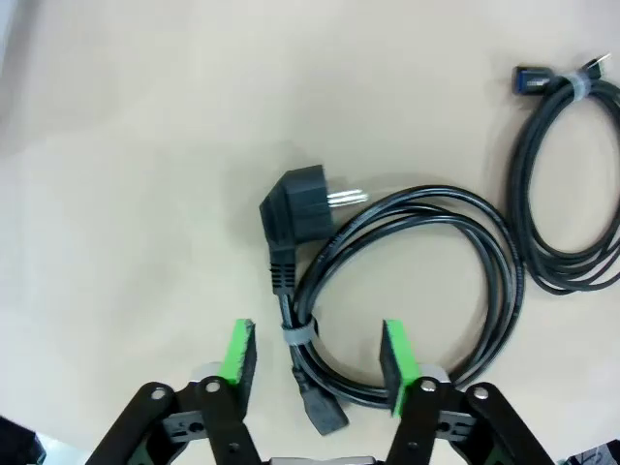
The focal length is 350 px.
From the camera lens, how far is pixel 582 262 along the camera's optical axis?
202 millimetres

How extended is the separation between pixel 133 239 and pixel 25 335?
0.535 feet

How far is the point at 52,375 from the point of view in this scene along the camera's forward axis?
0.762 ft

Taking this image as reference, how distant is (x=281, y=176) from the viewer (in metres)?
0.186

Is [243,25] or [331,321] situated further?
[331,321]

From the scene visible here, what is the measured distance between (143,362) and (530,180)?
0.944ft

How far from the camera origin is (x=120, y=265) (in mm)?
201

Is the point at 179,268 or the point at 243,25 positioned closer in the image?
the point at 243,25

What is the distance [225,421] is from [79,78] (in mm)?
204

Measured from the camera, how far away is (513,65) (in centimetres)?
16.6

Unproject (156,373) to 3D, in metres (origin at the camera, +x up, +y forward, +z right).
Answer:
(-0.099, 0.228, -0.115)

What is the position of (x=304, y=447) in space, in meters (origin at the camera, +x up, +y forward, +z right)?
(-0.172, 0.255, -0.006)

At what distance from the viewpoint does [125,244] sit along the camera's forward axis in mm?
196

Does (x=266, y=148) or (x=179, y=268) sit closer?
(x=266, y=148)

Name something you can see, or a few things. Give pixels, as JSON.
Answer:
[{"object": "thick black cable", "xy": [283, 254]}]

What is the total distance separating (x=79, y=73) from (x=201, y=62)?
0.268 feet

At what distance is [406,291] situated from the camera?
0.210 meters

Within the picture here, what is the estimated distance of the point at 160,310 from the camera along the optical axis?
0.211m
